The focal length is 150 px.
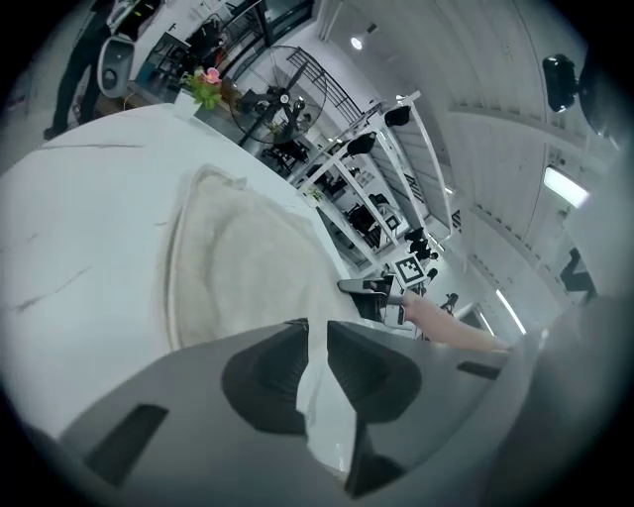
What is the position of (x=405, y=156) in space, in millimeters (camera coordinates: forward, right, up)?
(1646, 1208, 1257)

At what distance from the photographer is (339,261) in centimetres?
49.3

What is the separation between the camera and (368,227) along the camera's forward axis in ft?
9.44

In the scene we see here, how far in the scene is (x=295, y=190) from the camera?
0.62 meters

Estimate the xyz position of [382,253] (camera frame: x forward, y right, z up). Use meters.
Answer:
(2.658, 1.252, -0.073)

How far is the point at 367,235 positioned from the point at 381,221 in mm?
1283

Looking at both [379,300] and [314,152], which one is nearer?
[379,300]

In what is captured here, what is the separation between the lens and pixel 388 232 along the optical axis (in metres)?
1.69

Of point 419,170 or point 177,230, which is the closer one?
point 177,230

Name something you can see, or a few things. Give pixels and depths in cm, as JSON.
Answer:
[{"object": "towel", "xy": [239, 258], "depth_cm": 18.2}]

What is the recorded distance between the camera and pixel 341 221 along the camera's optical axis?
1.68 metres

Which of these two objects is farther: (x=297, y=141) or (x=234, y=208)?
(x=297, y=141)

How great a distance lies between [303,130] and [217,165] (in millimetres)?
1251

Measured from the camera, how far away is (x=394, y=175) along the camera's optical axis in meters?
1.41

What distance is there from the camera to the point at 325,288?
0.975 ft

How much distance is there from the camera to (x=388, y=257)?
2.63 m

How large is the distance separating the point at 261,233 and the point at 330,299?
0.18 meters

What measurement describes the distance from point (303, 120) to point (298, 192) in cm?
98.4
